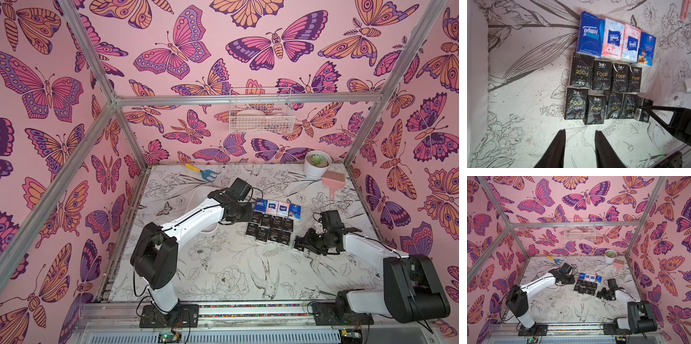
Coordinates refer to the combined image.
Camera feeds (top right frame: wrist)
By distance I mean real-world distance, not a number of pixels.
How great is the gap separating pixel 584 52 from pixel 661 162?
1.531 feet

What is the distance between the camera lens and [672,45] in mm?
303

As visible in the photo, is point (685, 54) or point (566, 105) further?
point (685, 54)

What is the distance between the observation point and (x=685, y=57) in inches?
13.02

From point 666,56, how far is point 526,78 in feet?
1.335

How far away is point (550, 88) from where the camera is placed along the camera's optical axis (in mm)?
197

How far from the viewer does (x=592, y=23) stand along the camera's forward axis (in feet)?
0.588

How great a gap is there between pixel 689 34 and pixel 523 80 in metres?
0.544

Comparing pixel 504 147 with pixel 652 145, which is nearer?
pixel 504 147

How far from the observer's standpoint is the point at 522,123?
0.612 feet

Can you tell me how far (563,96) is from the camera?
207 millimetres

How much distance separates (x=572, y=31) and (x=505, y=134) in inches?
9.01

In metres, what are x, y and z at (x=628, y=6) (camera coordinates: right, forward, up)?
(0.127, 0.235, 0.185)

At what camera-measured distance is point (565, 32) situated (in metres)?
0.193

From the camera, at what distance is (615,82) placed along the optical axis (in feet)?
0.714

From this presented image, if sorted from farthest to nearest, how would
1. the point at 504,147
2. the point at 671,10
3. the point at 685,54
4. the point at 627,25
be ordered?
the point at 685,54, the point at 671,10, the point at 627,25, the point at 504,147

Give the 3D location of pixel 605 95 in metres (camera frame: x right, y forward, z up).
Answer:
(0.062, 0.217, -0.025)
